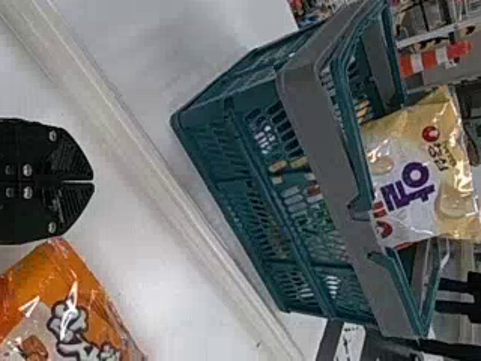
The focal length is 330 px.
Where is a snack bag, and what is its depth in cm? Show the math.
Position in the image: (424, 205)
Edges: (403, 109), (432, 236)
Apparent size = √((432 − 403)² + (236 − 109)²) = 130 px
Real size ≈ 14.6 cm
Depth = focal length × real size / apparent size = 330 × 14.6 / 130 = 37.1 cm
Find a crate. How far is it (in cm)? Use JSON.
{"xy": [235, 124], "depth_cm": 28.3}
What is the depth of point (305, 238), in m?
0.329
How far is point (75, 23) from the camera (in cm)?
26.1
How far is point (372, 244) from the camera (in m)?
0.278
